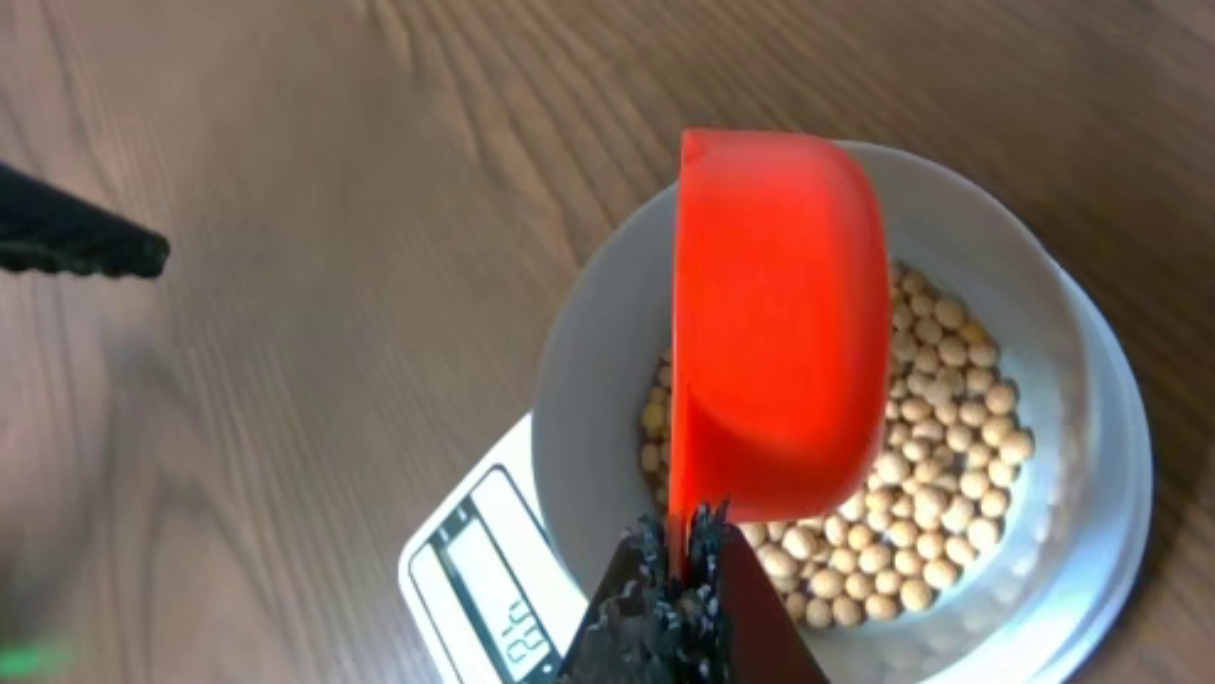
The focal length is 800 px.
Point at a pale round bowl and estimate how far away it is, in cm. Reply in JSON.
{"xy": [953, 232], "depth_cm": 17.2}
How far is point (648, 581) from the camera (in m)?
0.086
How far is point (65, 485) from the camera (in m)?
0.402
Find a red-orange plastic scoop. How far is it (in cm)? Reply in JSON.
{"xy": [783, 289], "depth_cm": 10.7}
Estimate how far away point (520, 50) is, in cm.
35.5
